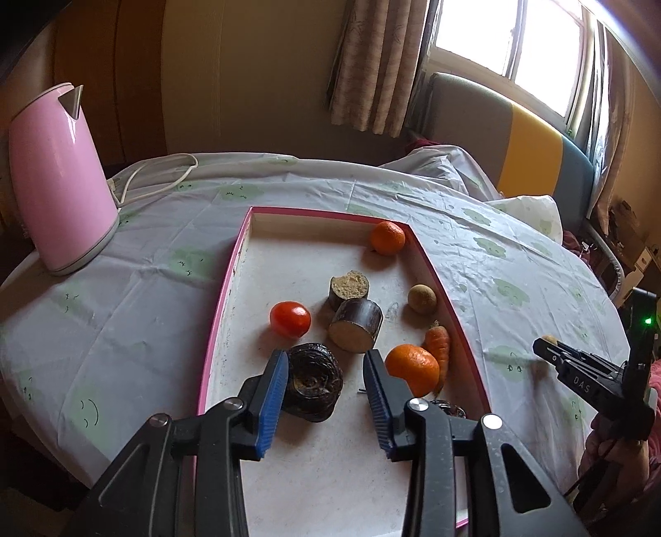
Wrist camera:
(1) If the tangerine at pixel <409, 362> were turned to face away from the cherry tomato at pixel <290, 319>, which way would it face in the image, left or right?
a) left
b) right
Solution: b) right
(2) If the tangerine at pixel <409, 362> got shoved away from the cherry tomato at pixel <290, 319>, would it move to the right from the camera's view?
a) yes
b) no
Solution: a) yes
